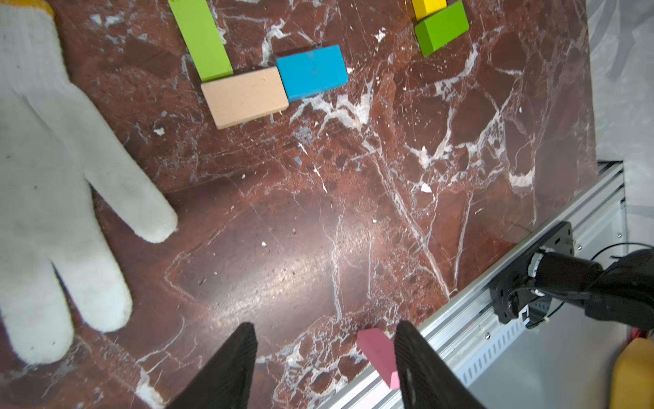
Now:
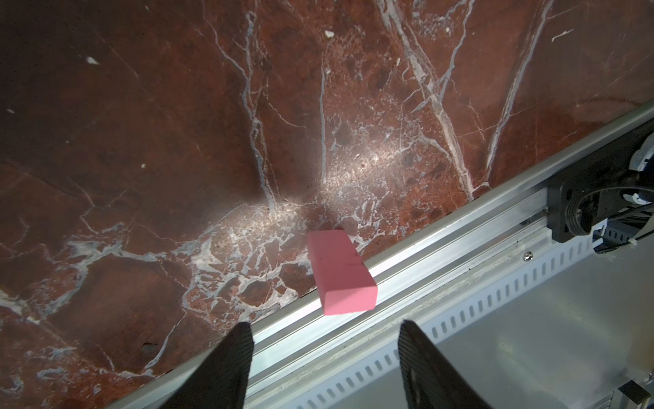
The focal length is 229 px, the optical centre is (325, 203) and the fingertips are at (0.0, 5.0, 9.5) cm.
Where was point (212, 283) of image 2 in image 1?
[295, 376]
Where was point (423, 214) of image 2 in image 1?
[423, 312]
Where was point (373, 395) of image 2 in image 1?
out of view
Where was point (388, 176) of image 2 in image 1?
[403, 290]
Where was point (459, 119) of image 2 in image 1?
[437, 255]
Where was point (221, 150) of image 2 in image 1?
[316, 284]
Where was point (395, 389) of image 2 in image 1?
out of view
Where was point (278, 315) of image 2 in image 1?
[335, 399]
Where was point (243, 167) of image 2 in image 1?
[326, 293]
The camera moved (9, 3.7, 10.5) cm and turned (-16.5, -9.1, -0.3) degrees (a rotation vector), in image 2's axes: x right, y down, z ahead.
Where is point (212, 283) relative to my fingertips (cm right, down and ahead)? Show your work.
In image 1: (295, 376)
Lens distortion: small
Without the rotation = (295, 376) rotated by (16.5, 9.1, 0.3) degrees = (333, 288)
Parallax in x = 333 − 212 = 121 px
Pixels from centre = 333 − 325 = 8 px
Depth = (focal length × move right − pixels from centre × move ahead) ÷ parallax = (229 × 9 − 8 × 10.5) ÷ 121 = (2061 − 84) ÷ 121 = 1977 ÷ 121 = 16.3 cm
Right of the camera ≈ -8.1 cm
Down from the camera ≈ 5.4 cm
Offset = (right, down, depth) − fingertips = (-8.1, 5.4, 16.3) − (0.0, 5.0, 9.5) = (-8.1, 0.4, 6.8) cm
Would the fingertips close on that exact spot? no
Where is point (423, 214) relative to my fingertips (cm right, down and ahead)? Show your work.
In image 1: (423, 312)
Lens distortion: small
Without the rotation = (423, 312) rotated by (16.5, 9.1, 0.3) degrees = (458, 245)
Parallax in x = 458 − 423 = 35 px
Pixels from centre = 458 − 325 = 133 px
Depth = (focal length × move right − pixels from centre × move ahead) ÷ parallax = (229 × 9 − 133 × 10.5) ÷ 35 = (2061 − 1396.5) ÷ 35 = 664.5 ÷ 35 = 19.0 cm
Right of the camera = (x − centre x) × depth ÷ focal length = (423 − 325) × 19.0 ÷ 229 = 8.1 cm
Down from the camera = (y − centre y) × depth ÷ focal length = (214 − 203) × 19.0 ÷ 229 = 0.9 cm
Offset = (right, down, depth) − fingertips = (8.1, 0.9, 19.0) − (0.0, 5.0, 9.5) = (8.1, -4.1, 9.5) cm
Would the fingertips close on that exact spot? no
